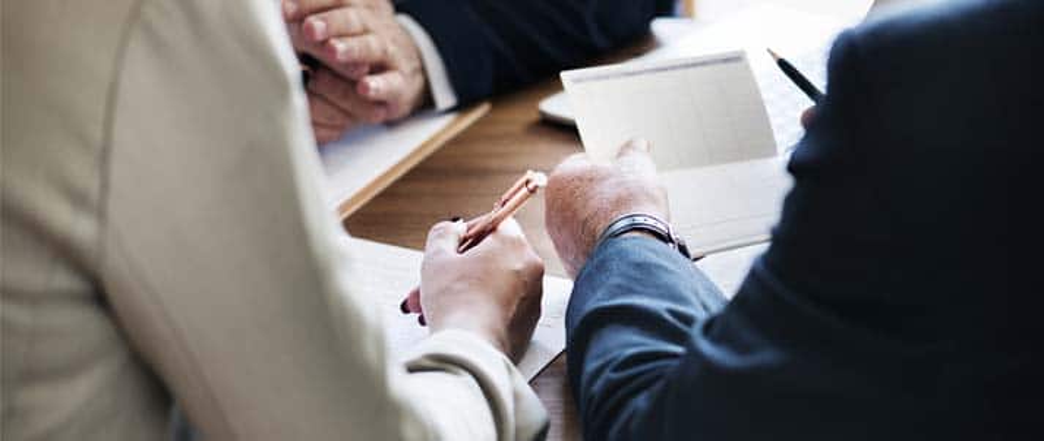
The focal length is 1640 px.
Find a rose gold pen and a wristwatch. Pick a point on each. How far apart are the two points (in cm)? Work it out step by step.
Rose gold pen: at (494, 219), depth ≈ 112.7 cm
Wristwatch: at (647, 227), depth ≈ 108.0 cm
Gap across the image ≈ 10.2 cm
Depth gap = 112.7 − 108.0 = 4.7 cm
Distance = √(gap across the image² + depth gap²) = √(10.2² + 4.7²) = 11.2 cm
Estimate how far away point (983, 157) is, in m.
0.78
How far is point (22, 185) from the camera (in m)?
0.76
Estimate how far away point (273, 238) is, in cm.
79.0
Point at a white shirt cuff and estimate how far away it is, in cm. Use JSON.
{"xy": [431, 63], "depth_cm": 145.2}
